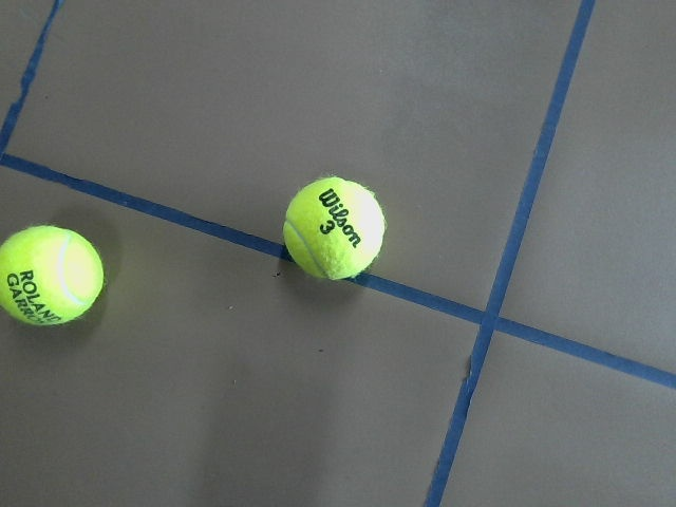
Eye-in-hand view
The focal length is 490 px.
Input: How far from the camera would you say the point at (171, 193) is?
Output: Around 37.6 cm
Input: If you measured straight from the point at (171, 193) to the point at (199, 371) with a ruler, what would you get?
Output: Around 13.6 cm
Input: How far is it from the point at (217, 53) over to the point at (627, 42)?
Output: Around 31.8 cm
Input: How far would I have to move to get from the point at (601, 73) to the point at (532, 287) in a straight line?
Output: Around 17.3 cm
